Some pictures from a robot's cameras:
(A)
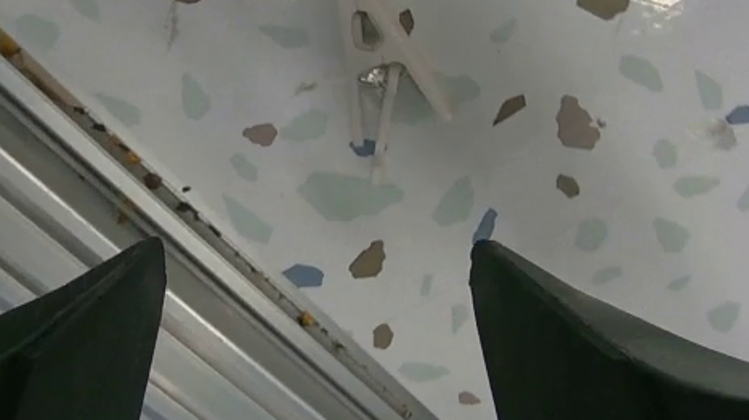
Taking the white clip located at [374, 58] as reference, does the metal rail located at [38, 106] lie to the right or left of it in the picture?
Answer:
left
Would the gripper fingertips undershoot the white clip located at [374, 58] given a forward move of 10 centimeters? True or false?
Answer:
False.
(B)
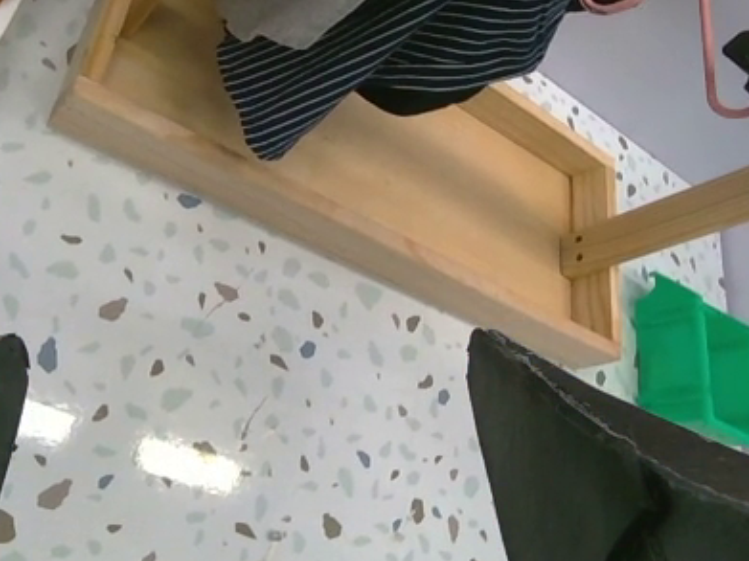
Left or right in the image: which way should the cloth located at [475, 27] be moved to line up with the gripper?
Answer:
left
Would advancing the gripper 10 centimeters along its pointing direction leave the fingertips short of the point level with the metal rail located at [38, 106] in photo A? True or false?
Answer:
False.
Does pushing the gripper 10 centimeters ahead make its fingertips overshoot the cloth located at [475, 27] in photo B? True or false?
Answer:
False.
